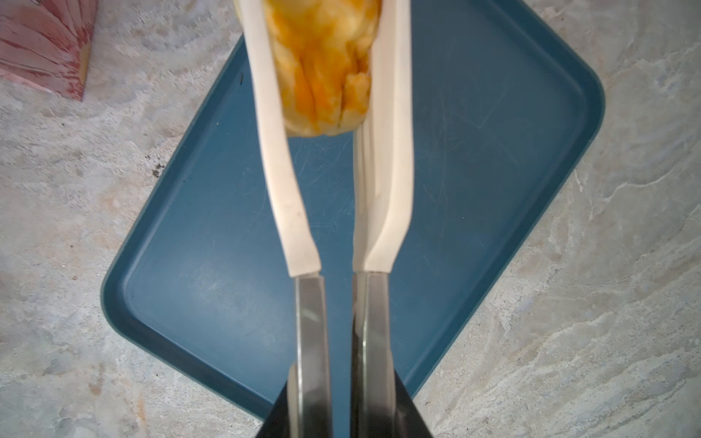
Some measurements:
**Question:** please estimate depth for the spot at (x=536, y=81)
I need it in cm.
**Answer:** about 20.5cm

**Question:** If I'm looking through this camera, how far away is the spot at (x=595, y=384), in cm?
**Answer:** about 24.7cm

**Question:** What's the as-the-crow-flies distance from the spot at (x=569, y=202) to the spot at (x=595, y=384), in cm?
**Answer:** about 17.6cm

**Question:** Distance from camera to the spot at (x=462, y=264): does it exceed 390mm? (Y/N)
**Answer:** N

